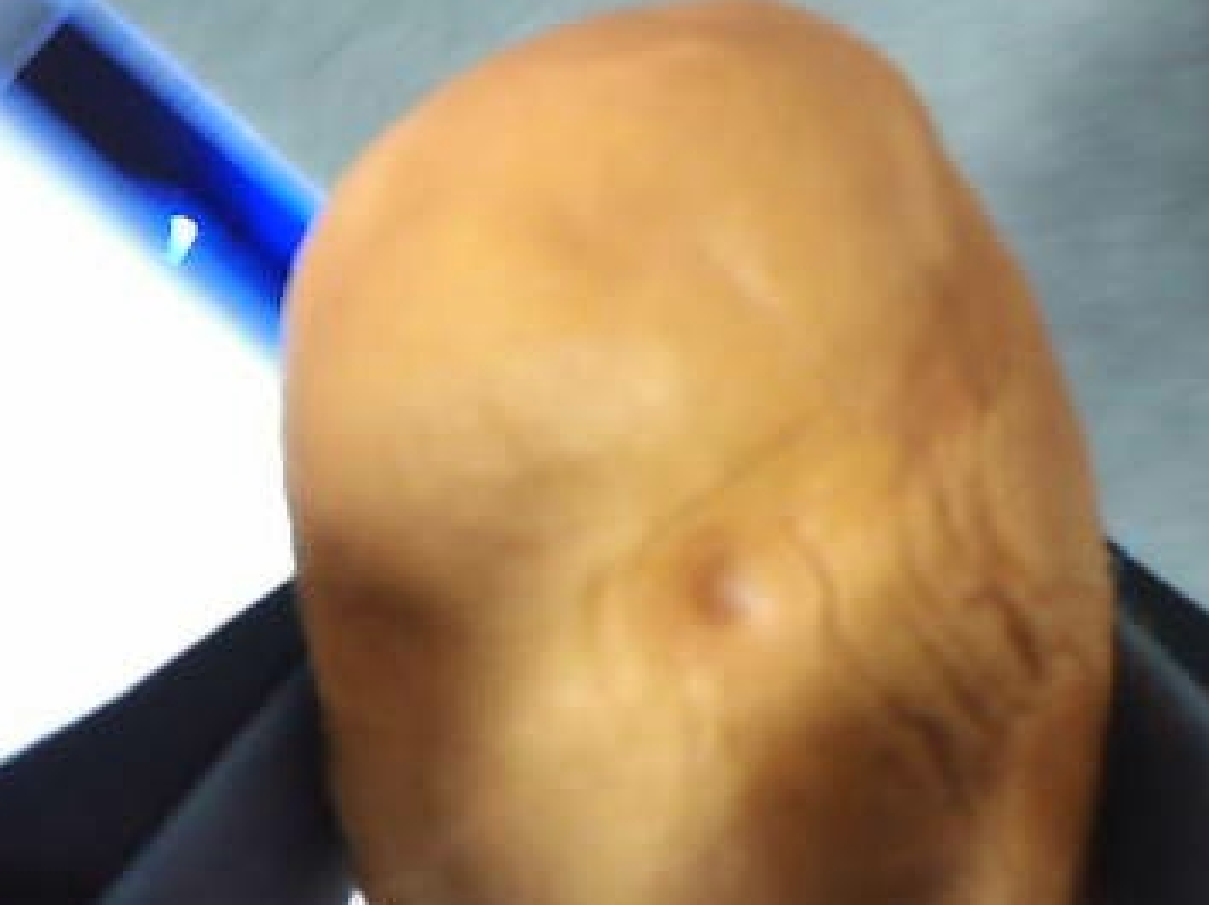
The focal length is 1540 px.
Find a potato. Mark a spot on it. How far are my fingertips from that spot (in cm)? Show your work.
Where the fingertips would meet: pixel (749, 562), depth ≈ 13.4 cm
Potato: pixel (695, 643), depth ≈ 8.6 cm
Ahead = object depth - fingertip depth = 8.6 - 13.4 = -4.8 cm
Right of the fingertips ≈ -0.3 cm
Down from the fingertips ≈ -0.5 cm
Total distance = √(ahead² + right² + down²) = √((-4.8)² + (-0.3)² + (-0.5)²) = 4.8 cm
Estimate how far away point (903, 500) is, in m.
0.090
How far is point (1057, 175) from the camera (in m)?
0.296
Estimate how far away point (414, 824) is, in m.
0.092
